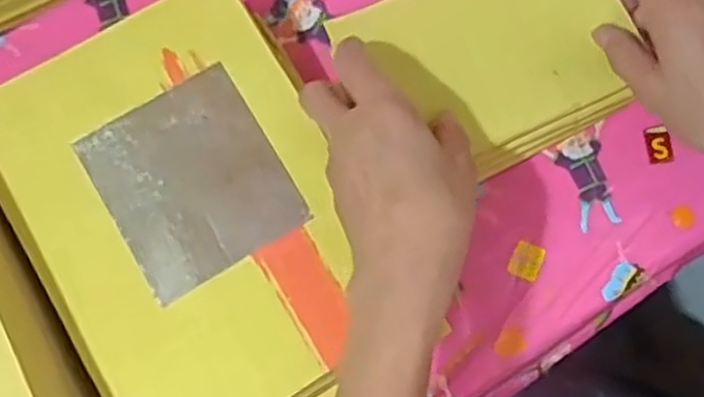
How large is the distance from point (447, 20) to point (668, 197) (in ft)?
0.559

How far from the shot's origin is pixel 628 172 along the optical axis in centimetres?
45.3

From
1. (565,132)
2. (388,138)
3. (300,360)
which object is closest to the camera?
(388,138)

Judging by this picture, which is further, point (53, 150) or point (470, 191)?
point (53, 150)

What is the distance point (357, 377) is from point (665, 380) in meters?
0.889

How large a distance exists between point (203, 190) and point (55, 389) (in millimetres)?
118

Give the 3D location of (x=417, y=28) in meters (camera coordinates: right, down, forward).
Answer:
(0.040, -0.102, 0.471)

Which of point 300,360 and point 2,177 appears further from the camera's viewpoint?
point 2,177

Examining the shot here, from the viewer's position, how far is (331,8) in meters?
0.501

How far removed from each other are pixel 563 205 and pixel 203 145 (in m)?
0.207

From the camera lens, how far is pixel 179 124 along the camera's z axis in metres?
0.445

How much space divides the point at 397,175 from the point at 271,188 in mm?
100

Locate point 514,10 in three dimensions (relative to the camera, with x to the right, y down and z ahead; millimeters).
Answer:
(98, -113, 464)

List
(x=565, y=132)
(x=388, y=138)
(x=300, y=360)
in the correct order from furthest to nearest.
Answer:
(x=565, y=132), (x=300, y=360), (x=388, y=138)

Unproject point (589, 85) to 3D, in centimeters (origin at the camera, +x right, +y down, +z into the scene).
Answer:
(13.4, -6.4, 42.9)

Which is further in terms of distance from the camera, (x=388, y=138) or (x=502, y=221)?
(x=502, y=221)

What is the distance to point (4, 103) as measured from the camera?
455mm

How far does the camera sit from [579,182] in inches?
17.83

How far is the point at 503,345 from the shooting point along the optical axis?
1.451ft

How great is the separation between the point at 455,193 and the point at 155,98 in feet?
0.609

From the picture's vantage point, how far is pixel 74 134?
448mm

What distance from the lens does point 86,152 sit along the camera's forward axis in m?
0.445

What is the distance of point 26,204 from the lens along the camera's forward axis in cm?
44.0
